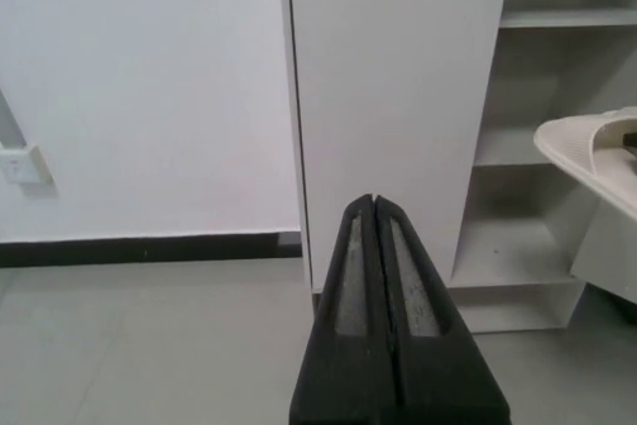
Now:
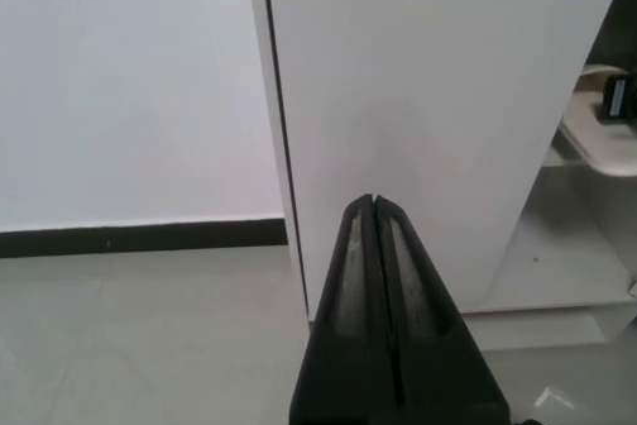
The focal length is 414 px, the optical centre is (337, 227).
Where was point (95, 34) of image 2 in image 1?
[164, 83]
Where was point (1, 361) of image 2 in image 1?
[55, 342]
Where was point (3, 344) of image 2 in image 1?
[56, 330]
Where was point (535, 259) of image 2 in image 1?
[491, 250]
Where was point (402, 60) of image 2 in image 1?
[375, 80]
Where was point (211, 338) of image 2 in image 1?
[231, 323]
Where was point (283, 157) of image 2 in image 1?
[302, 145]
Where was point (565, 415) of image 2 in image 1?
[526, 379]
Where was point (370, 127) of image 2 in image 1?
[358, 124]
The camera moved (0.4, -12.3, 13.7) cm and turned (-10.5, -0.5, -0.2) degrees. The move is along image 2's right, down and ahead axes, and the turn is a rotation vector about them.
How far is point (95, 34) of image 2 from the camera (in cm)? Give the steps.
Match in image 1: (164, 83)
Lens distortion: small
Without the rotation = (164, 83) rotated by (10.5, 0.5, 0.2) degrees = (154, -9)
Disparity in x = 154 - 95 = 59 px
Pixels from centre = 154 - 337 = -183 px
Depth = (focal length * move right - pixels from centre * move ahead) / disparity = (414 * 0.4 - (-183) * 13.7) / 59 = (165.6 - (-2507.1)) / 59 = 2672.7 / 59 = 45.3 cm
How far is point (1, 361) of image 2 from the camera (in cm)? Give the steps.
Match in image 1: (55, 342)
Lens distortion: small
Without the rotation = (55, 342) rotated by (10.5, 0.5, 0.2) degrees = (69, 262)
Disparity in y = 262 - 361 = -99 px
Pixels from centre = 262 - 227 = 35 px
Depth = (focal length * move down - pixels from centre * move ahead) / disparity = (414 * (-12.3) - 35 * 13.7) / (-99) = (-5092.2 - 479.5) / (-99) = -5571.7 / (-99) = 56.3 cm
